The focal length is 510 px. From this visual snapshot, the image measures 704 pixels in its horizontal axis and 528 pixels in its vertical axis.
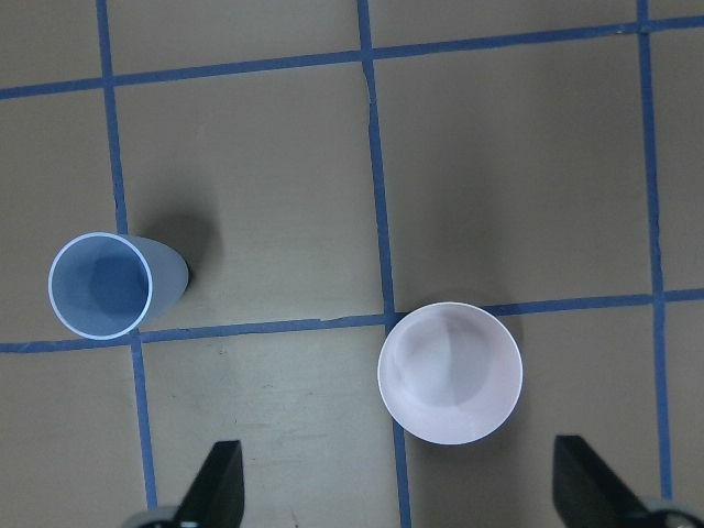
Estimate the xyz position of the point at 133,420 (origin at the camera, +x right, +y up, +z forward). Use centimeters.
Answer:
(-20.9, -14.6, 48.3)

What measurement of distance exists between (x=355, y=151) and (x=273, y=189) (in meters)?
0.082

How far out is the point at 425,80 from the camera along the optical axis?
45.2 cm

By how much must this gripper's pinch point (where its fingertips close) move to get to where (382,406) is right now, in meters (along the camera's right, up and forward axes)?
(0.013, -0.072, 0.311)

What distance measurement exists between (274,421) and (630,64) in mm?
451

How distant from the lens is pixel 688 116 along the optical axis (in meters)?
0.443

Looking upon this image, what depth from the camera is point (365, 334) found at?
1.534 feet

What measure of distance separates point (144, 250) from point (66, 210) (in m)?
0.148

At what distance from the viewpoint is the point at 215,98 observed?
0.462 m

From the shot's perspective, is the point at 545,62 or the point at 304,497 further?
the point at 304,497

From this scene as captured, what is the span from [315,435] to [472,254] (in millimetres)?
221

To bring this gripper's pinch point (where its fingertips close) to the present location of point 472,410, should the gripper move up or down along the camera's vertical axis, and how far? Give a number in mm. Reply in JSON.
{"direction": "down", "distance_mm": 72}

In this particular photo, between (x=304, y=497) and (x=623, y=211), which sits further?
(x=304, y=497)

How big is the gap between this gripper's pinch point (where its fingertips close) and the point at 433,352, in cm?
31.0

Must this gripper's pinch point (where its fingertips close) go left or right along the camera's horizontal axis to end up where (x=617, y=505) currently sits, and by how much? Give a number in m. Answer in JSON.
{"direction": "right", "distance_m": 0.045}

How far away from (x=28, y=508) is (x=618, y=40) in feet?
2.292

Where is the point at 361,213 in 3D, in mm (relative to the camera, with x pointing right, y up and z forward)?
(6, 47, 461)

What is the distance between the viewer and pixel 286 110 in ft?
1.507

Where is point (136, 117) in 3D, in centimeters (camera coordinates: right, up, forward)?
(-19.9, 13.6, 46.6)

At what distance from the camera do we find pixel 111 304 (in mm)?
435

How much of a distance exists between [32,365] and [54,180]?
0.579ft

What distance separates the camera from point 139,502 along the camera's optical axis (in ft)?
1.598

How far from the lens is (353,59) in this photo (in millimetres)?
454

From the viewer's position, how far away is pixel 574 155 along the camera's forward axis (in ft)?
1.475
